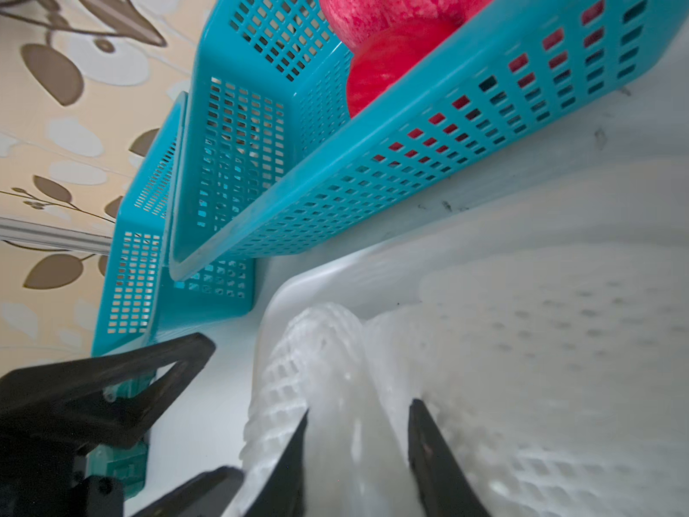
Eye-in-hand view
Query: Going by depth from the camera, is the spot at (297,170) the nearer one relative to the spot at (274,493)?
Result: No.
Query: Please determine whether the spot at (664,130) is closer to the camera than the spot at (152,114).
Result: Yes.
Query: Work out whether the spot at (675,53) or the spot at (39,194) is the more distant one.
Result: The spot at (39,194).
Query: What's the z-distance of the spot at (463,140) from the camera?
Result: 0.134 m.
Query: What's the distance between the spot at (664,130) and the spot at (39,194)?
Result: 0.841 m.
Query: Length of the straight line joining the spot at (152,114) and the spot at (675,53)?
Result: 0.524 m.
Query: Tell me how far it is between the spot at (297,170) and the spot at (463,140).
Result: 0.079 m.
